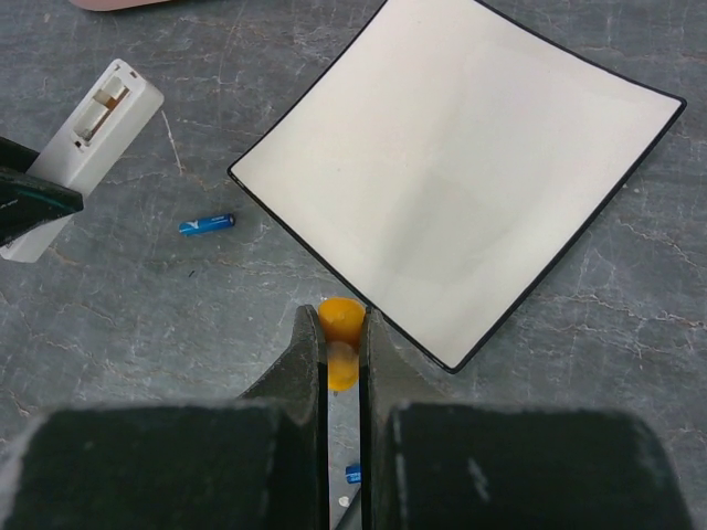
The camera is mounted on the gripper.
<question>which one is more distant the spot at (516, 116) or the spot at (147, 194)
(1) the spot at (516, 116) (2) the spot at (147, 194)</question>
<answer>2</answer>
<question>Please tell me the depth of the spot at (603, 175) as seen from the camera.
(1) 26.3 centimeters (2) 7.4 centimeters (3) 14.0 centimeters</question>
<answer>1</answer>
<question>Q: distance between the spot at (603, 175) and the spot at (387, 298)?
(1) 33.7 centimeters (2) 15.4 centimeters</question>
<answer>2</answer>
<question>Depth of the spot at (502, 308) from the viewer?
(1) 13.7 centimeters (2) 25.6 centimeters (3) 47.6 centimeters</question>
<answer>2</answer>
